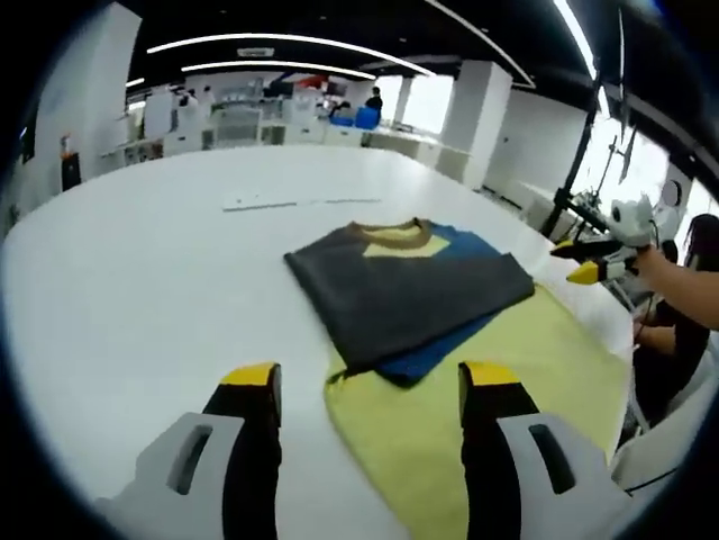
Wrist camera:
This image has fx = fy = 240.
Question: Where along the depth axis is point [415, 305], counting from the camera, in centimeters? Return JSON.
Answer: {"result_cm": 22.9}

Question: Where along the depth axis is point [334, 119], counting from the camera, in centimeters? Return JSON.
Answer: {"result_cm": 235.1}

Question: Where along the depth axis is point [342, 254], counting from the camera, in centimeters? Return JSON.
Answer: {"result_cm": 27.9}

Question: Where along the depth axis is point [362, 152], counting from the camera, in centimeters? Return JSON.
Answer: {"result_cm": 87.2}

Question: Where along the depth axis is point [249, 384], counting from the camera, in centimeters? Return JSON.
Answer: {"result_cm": 8.3}

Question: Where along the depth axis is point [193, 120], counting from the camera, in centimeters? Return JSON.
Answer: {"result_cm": 137.7}

